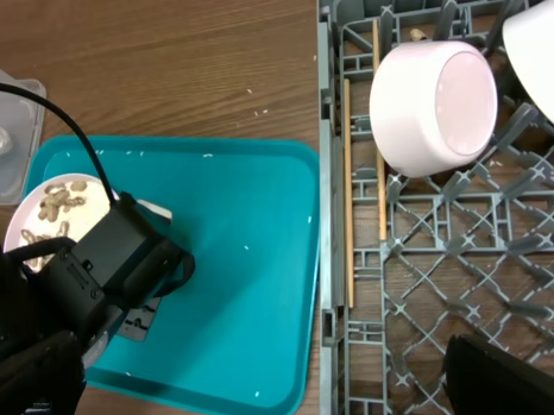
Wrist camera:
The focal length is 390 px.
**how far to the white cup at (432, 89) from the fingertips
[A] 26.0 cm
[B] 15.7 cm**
[A]

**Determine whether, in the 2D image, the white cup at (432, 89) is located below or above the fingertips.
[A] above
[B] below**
[A]

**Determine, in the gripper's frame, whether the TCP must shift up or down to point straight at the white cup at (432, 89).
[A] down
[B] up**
[B]

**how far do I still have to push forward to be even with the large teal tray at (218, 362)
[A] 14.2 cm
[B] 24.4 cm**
[B]

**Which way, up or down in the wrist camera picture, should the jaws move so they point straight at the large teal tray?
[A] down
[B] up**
[A]

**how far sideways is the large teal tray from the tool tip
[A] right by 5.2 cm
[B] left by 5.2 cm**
[B]

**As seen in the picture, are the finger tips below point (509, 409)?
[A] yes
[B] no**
[B]

